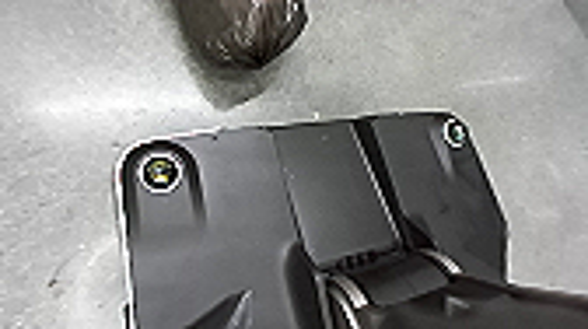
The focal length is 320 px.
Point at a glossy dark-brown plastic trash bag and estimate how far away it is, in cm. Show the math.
Pixel: (246, 29)
Edges: (190, 35), (295, 35)
Apparent size = 295 - 190 = 105 px
True size ≈ 23.0 cm
Depth = focal length × true size / apparent size = 320 × 23.0 / 105 = 70.1 cm
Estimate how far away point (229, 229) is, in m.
0.455
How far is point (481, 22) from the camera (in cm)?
121.9
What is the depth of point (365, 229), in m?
0.546
